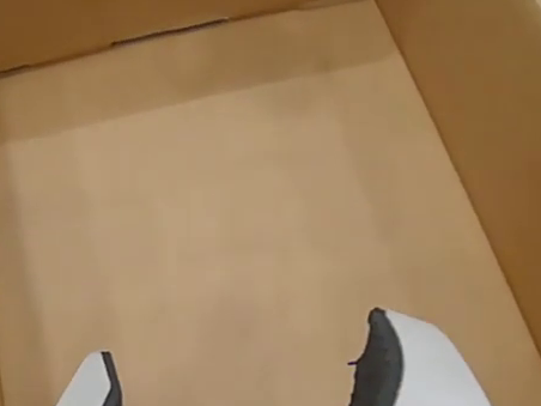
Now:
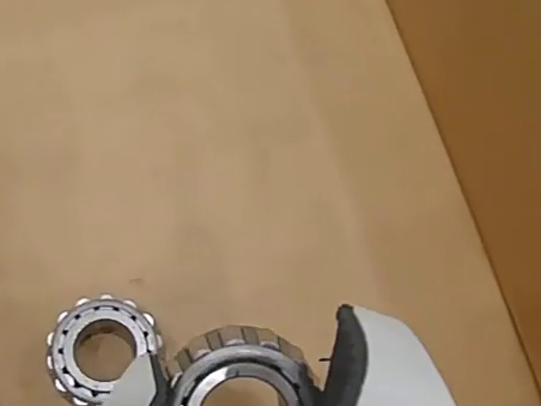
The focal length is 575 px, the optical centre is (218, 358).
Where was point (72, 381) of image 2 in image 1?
out of view
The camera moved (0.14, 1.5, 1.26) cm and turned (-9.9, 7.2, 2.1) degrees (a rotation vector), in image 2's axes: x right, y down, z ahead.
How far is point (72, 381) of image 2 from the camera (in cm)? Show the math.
In image 1: out of view, so can't triangulate
Estimated depth ≈ 17.6 cm
